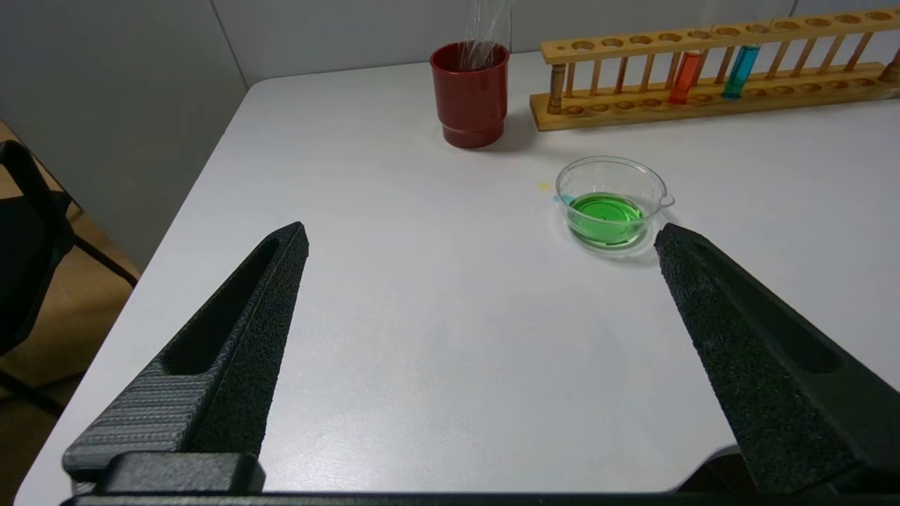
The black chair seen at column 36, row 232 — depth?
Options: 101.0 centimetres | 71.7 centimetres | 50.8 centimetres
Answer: 101.0 centimetres
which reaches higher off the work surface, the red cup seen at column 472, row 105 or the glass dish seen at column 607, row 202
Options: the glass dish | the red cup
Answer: the red cup
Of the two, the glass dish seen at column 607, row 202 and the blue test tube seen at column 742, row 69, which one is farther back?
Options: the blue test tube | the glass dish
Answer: the blue test tube
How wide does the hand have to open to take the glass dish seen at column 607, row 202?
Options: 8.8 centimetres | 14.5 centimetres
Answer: 8.8 centimetres
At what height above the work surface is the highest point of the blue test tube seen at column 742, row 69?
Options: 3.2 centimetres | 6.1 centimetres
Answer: 6.1 centimetres
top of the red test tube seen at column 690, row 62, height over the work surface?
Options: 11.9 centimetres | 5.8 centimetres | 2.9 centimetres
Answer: 5.8 centimetres
